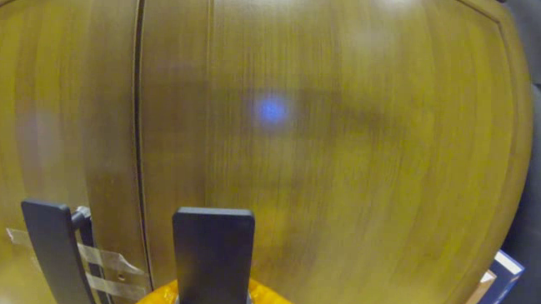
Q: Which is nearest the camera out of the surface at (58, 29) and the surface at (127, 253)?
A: surface at (58, 29)
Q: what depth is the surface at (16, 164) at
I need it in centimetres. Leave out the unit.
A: 10.7
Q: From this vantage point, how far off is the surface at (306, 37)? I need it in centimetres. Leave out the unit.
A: 11.7
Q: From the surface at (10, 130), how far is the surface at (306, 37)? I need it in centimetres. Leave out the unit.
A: 17.9
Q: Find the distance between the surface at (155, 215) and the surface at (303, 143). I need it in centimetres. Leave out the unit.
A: 9.3
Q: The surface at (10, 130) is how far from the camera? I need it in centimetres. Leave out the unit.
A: 10.3
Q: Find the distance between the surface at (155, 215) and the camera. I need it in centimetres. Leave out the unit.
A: 13.5
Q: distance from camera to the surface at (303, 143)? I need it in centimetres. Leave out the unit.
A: 13.7
